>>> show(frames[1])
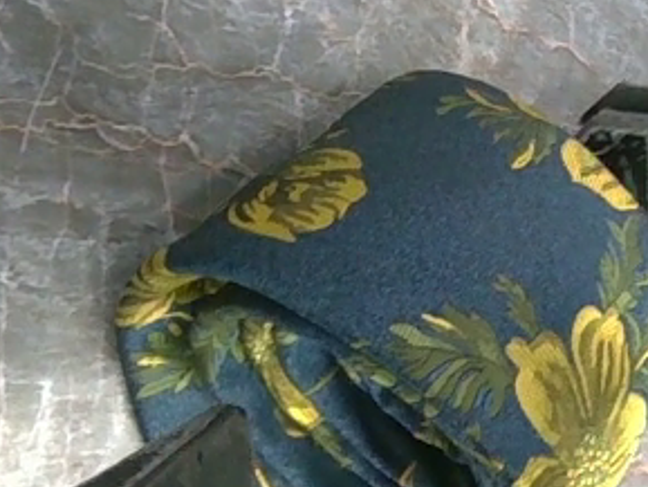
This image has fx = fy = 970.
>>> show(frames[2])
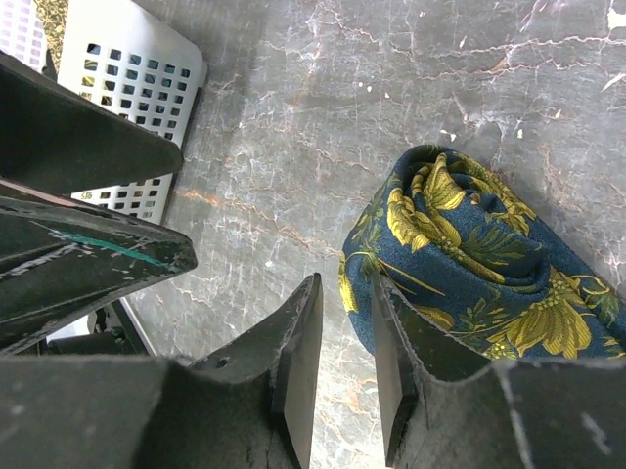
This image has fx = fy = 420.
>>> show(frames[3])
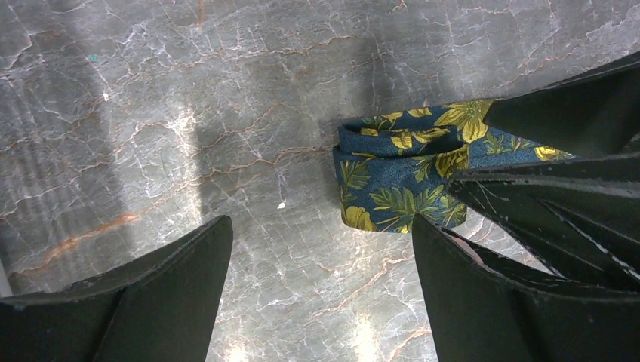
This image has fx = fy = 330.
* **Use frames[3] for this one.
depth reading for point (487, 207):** 13.2 cm
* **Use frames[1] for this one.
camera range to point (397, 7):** 20.8 cm
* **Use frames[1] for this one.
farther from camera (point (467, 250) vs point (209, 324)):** point (209, 324)
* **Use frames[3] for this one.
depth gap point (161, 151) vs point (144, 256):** 7.7 cm
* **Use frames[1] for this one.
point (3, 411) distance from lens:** 18.2 cm
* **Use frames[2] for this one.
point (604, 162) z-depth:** 14.7 cm
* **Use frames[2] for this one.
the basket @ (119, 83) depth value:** 29.8 cm
